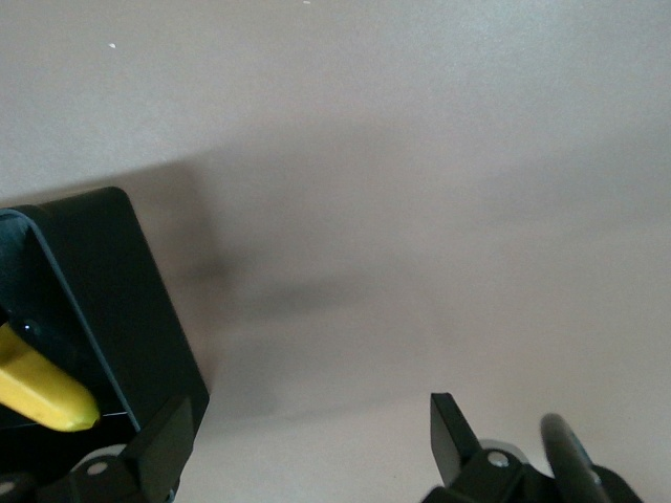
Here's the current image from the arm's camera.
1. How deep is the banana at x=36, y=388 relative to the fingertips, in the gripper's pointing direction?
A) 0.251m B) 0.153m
B
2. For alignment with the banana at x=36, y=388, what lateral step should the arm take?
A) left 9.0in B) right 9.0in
A
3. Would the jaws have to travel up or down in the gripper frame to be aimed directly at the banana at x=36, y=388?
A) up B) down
B
